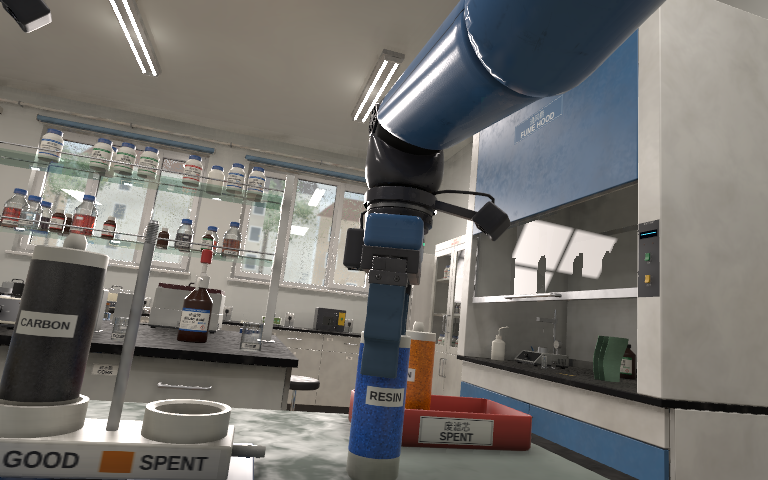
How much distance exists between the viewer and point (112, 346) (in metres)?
1.298

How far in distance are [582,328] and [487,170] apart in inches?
44.97

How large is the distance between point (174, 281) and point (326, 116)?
2524 mm

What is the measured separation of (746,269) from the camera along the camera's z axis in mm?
1597

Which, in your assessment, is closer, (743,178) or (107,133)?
(743,178)

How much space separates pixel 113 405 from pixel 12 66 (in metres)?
5.756

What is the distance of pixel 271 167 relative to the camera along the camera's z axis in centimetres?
565.8

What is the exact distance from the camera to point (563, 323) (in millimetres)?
2973

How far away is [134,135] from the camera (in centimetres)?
520.7

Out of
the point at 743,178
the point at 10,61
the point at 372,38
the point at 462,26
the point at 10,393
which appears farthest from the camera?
the point at 10,61

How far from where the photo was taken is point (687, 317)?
1494 mm

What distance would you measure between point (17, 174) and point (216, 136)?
81.85 inches

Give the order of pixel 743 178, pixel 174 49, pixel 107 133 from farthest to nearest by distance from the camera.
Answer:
1. pixel 107 133
2. pixel 174 49
3. pixel 743 178

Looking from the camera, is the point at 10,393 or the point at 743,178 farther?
the point at 743,178

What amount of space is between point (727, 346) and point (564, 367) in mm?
1080

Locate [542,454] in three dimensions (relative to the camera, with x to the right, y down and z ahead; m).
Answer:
(0.184, 0.249, 0.528)

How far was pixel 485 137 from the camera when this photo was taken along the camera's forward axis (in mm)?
2918

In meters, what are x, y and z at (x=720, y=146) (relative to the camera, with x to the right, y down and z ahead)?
(1.220, -0.339, 1.651)

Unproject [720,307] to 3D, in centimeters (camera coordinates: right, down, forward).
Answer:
(113.7, 22.8, 153.9)

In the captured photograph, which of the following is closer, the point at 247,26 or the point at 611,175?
the point at 611,175

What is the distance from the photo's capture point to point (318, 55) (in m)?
3.755

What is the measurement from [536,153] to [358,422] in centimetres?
217.5

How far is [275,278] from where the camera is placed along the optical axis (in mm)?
2153
